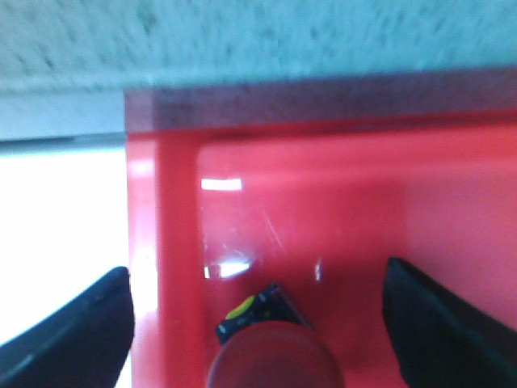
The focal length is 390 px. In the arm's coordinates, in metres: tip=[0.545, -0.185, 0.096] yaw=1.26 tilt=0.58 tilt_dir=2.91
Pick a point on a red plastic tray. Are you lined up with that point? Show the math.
Red plastic tray: pixel (234, 213)
Where the gripper would land: (269, 286)
Offset right in the image ≈ -0.015 m
Offset up in the image ≈ 0.033 m
Image right, in the arm's axes = (cos(yaw), sin(yaw)) = (cos(1.26), sin(1.26)) = (0.306, 0.952)
Image up, in the arm's axes = (-sin(yaw), cos(yaw)) = (-0.952, 0.306)
Move = offset right × image right + offset up × image up = -0.015 × (0.306, 0.952) + 0.033 × (-0.952, 0.306) = (-0.036, -0.004) m
Target = tip + move = (0.545, -0.185) + (-0.036, -0.004) = (0.509, -0.189) m
Distance to move = √((-0.036)² + (-0.004)²) = 0.036 m
Lined up (within 0.02 m)? 0.036 ≥ 0.02, so no
